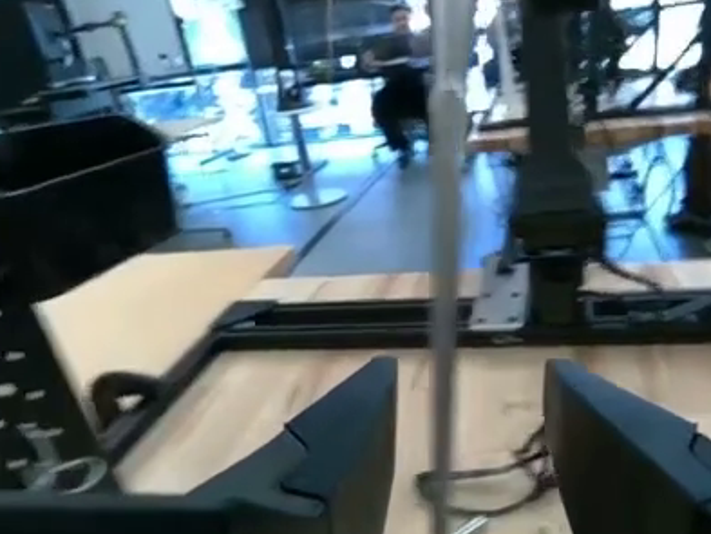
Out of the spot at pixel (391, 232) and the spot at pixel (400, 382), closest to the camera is the spot at pixel (400, 382).
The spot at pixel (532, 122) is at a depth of 0.5 m.
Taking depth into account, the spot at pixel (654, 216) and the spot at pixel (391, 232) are 1.4 m apart.
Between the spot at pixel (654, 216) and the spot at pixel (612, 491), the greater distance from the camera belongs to the spot at pixel (654, 216).
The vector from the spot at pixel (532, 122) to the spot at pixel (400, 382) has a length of 0.3 m.
